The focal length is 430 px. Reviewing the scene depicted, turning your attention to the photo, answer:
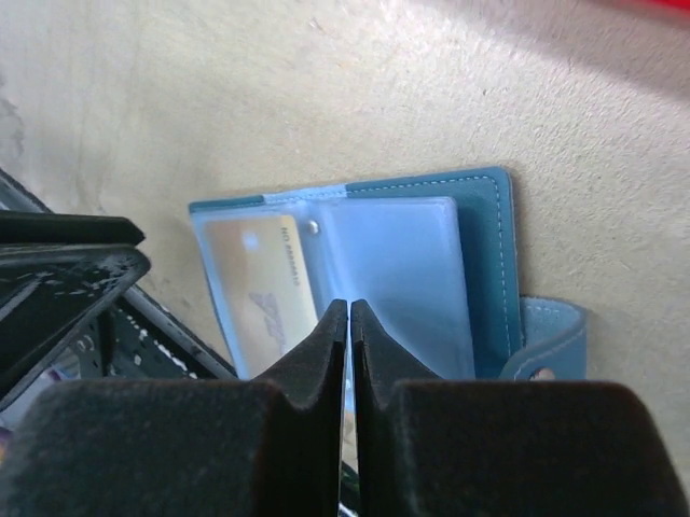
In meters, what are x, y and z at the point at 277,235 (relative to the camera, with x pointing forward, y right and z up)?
(0.181, -0.032, 0.012)

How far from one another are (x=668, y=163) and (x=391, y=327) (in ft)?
0.316

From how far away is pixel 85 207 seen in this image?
0.925 feet

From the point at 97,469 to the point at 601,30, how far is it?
12.7 cm

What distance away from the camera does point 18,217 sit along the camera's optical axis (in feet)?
0.530

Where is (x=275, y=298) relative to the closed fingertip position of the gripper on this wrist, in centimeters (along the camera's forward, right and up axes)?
(4.5, -3.4, 0.0)

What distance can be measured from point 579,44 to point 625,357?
0.087 metres

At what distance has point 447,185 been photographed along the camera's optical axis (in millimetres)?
132

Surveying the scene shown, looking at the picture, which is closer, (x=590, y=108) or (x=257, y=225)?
(x=590, y=108)

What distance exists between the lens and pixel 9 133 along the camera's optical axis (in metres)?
0.310

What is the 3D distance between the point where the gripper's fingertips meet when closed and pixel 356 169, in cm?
5.0

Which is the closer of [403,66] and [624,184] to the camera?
[624,184]

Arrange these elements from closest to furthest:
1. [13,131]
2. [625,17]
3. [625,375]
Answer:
[625,17] < [625,375] < [13,131]

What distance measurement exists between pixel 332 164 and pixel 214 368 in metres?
0.163

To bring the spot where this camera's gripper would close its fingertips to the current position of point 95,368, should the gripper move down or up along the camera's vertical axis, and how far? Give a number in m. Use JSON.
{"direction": "down", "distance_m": 0.070}

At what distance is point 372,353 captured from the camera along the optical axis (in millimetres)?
94

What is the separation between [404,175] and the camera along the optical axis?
0.467 ft

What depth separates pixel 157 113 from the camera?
20.5cm

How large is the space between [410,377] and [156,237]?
0.209 meters

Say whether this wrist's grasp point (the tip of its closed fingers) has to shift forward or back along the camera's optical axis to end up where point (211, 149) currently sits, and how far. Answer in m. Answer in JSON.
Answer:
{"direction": "forward", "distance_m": 0.042}

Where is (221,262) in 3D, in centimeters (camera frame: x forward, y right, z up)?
(21.1, -6.5, 0.1)

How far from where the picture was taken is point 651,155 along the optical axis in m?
0.103

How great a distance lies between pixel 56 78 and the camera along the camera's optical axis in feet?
0.811

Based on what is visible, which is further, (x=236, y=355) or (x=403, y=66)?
(x=236, y=355)

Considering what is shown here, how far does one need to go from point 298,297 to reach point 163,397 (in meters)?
0.152

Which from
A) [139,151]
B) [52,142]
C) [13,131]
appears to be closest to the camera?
[139,151]

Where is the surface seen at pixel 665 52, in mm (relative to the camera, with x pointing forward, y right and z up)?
(95, 71, 48)
